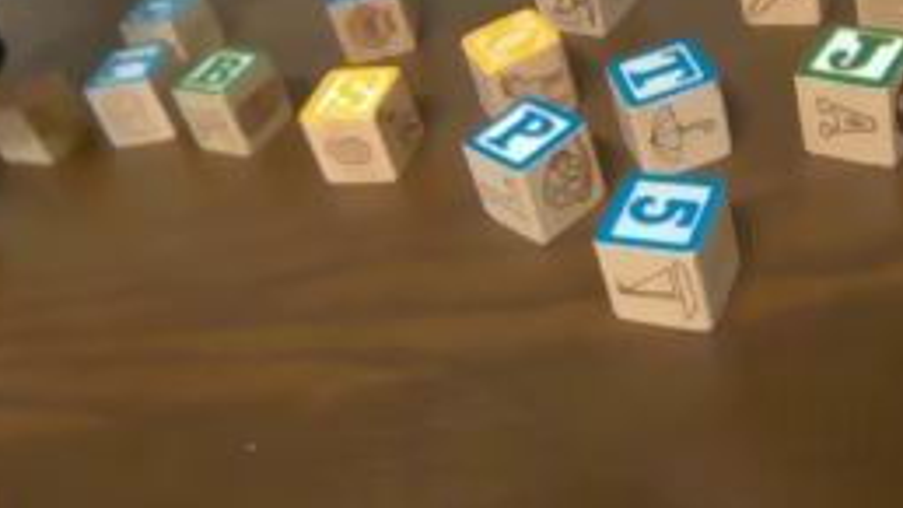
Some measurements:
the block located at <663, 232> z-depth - 303 millimetres
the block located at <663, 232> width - 39 millimetres
